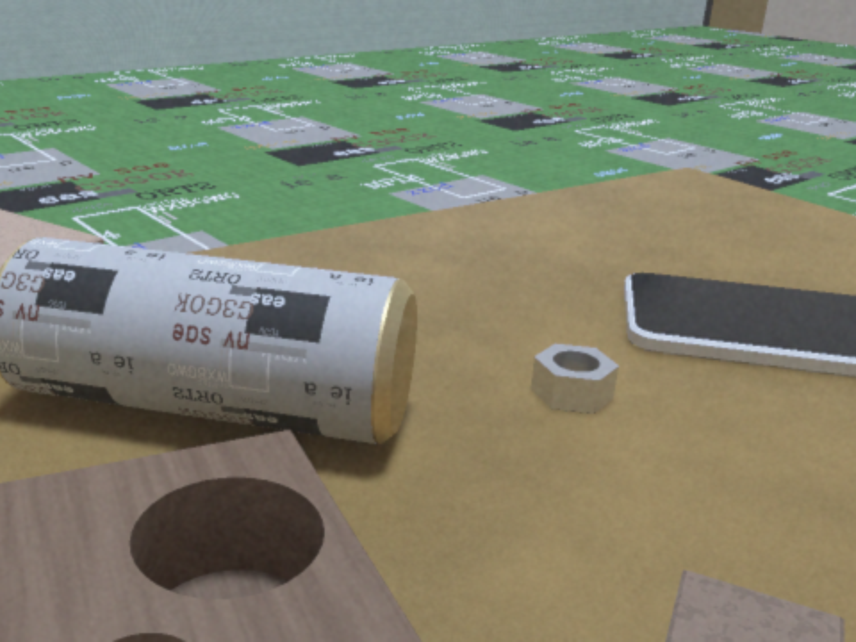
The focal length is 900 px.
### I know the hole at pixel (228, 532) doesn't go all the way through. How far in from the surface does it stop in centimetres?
3

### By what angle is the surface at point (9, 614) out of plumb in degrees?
90

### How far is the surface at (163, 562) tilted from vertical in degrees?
0

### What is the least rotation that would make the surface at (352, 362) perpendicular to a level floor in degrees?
23

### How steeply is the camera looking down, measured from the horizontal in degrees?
24

